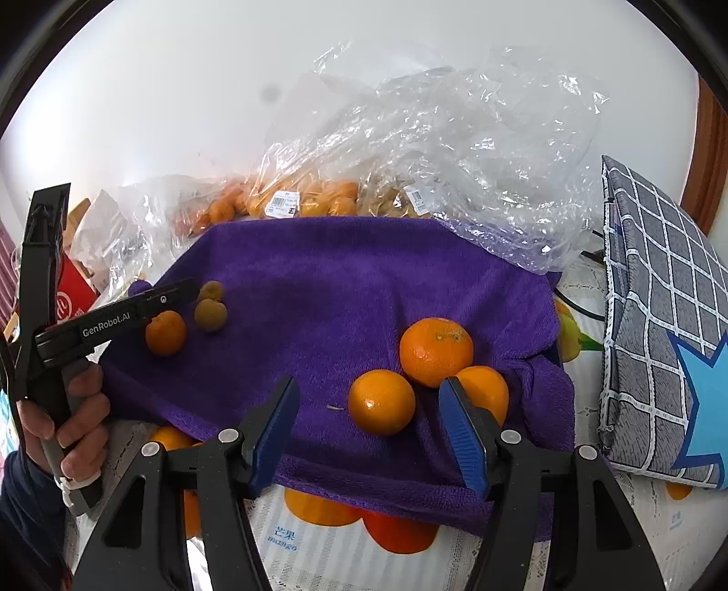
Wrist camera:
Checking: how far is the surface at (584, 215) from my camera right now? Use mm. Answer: 166 millimeters.
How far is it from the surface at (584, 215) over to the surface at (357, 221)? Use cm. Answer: 19.8 centimeters.
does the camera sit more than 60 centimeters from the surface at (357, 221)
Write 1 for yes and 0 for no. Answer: 0
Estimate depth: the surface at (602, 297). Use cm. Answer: 18.9 centimeters.
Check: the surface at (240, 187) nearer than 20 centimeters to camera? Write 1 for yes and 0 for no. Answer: 0
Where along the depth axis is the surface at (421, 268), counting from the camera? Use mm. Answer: 230 millimeters.
